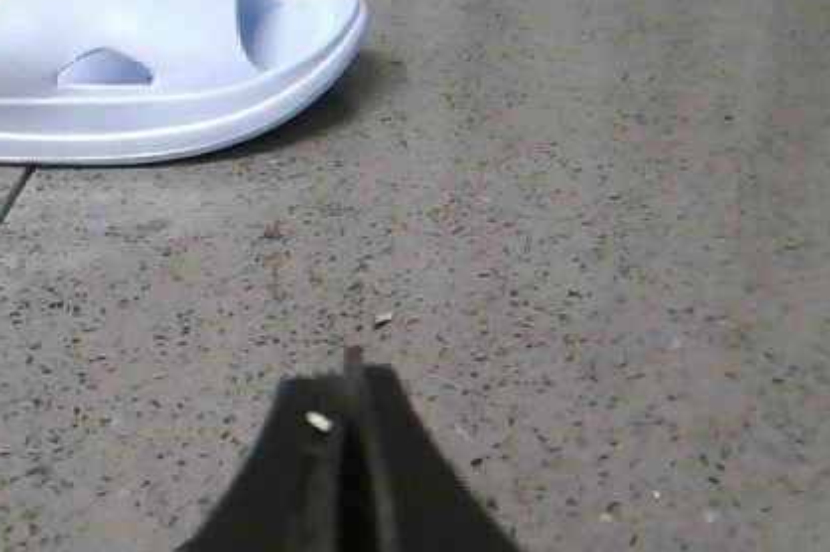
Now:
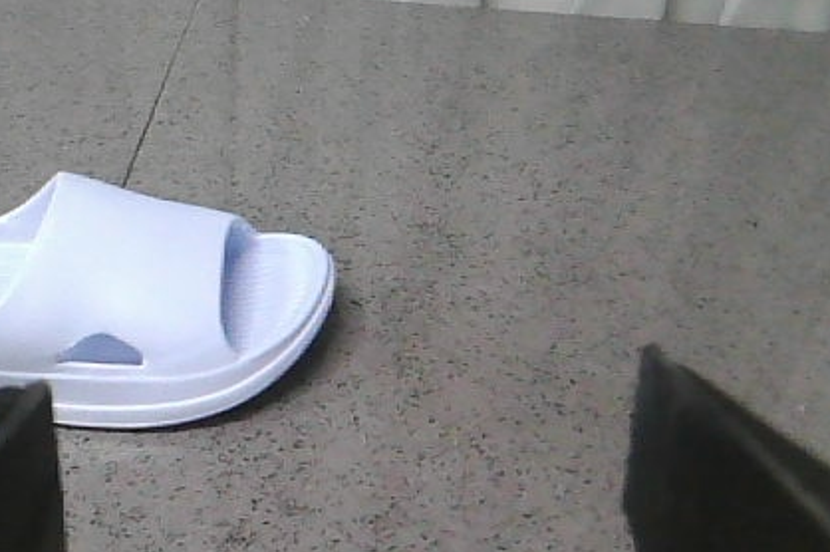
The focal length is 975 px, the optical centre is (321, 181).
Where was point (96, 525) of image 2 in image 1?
[110, 235]
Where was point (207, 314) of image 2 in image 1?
[223, 30]
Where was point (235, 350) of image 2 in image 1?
[258, 67]
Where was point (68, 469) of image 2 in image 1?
[78, 197]
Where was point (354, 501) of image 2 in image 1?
[408, 200]
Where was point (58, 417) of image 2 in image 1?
[64, 153]
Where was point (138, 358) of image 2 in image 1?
[147, 76]
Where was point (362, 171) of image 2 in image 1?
out of view
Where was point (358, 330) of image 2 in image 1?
[400, 81]
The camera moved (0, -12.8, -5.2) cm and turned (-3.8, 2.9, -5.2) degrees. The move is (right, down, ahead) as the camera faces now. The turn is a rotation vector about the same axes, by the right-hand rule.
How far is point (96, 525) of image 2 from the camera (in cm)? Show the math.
In image 1: (110, 235)
Lens distortion: small
Corrected for the turn = (110, 235) rotated by (3.8, -2.9, 5.2) degrees = (57, 149)
Disparity in y = 149 - 525 = -376 px
Pixels from centre = 149 - 181 = -32 px
Depth = (focal length × move down - pixels from centre × move ahead) / disparity = (975 × (-12.8) - (-32) × (-5.2)) / (-376) = (-12480 - 166.4) / (-376) = -12646.4 / (-376) = 33.6 cm
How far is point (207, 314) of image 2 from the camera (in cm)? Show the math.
In image 1: (223, 30)
Lens distortion: small
Corrected for the turn = (223, 30) rotated by (3.8, -2.9, 5.2) degrees = (189, -49)
Disparity in y = -49 - 314 = -363 px
Pixels from centre = -49 - 181 = -230 px
Depth = (focal length × move down - pixels from centre × move ahead) / disparity = (975 × (-12.8) - (-230) × (-5.2)) / (-363) = (-12480 - 1196) / (-363) = -13676 / (-363) = 37.7 cm
